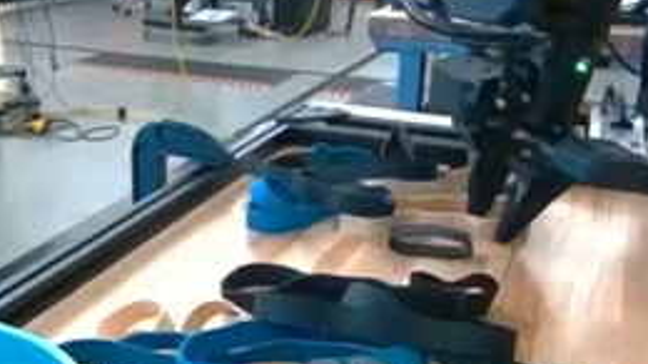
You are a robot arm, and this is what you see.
viewer distance to the spot at <51, 270>	49 centimeters
the spot at <432, 153> depth value	78 centimeters
the spot at <243, 345> depth value	39 centimeters
range the spot at <282, 315> to the spot at <243, 345>	4 centimeters
the spot at <282, 315> depth estimate	42 centimeters
the spot at <380, 340> range from camera	41 centimeters
